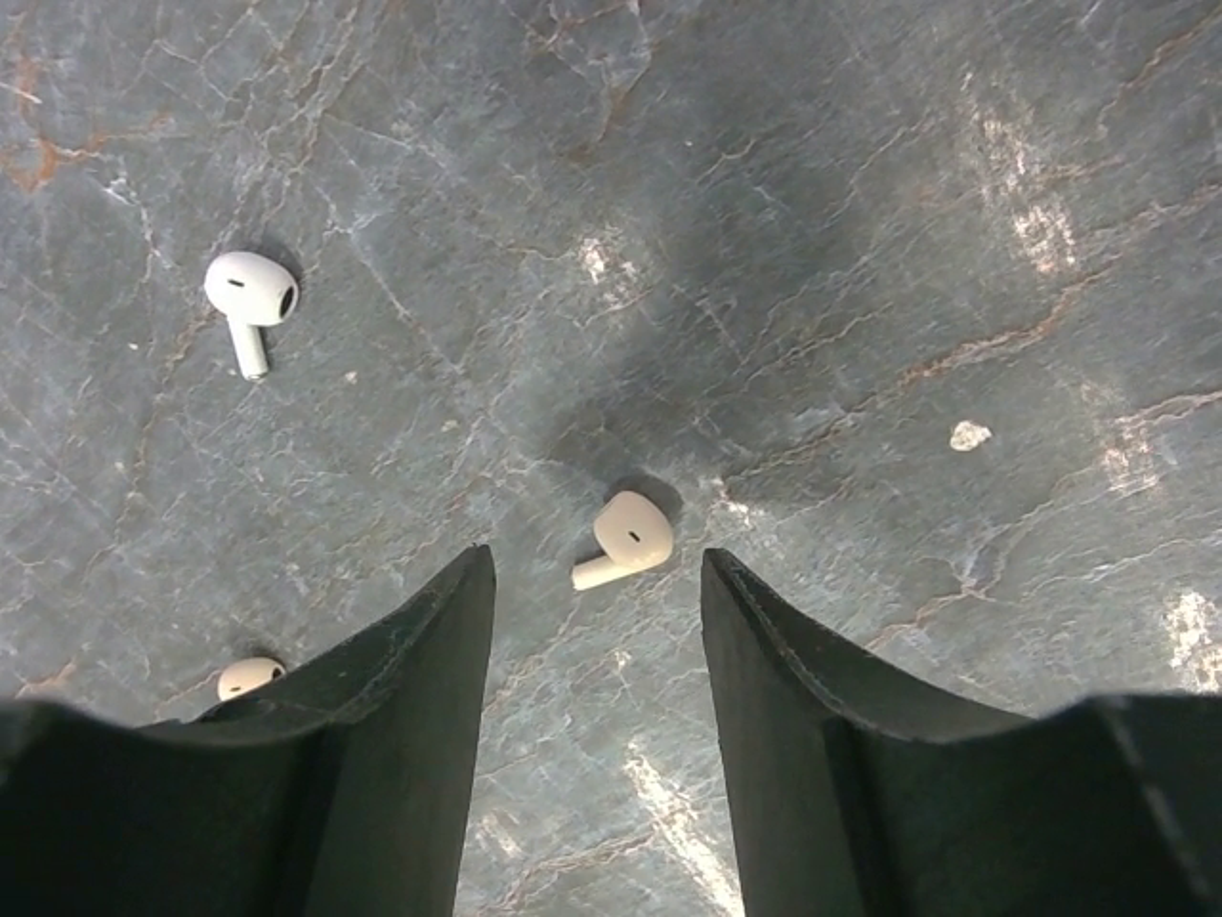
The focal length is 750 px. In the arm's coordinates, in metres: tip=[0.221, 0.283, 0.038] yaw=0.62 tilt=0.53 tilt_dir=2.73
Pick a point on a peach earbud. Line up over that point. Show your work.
Peach earbud: at (625, 537)
Going straight down, the gripper lands at: (620, 524)
Error right in the picture ≈ 0.002 m
Error up in the picture ≈ -0.003 m
Picture right, in the arm's axes = (cos(yaw), sin(yaw)) = (cos(0.62), sin(0.62)) = (0.814, 0.581)
Picture up, in the arm's axes = (-sin(yaw), cos(yaw)) = (-0.581, 0.814)
Move = error right × picture right + error up × picture up = 0.002 × (0.814, 0.581) + (-0.003) × (-0.581, 0.814) = (0.003, -0.001) m
Target = tip + move = (0.221, 0.283) + (0.003, -0.001) = (0.224, 0.282) m
Distance to move = √(0.003² + (-0.001)²) = 0.003 m
Already lined up (within 0.02 m)? 0.003 < 0.02, so yes
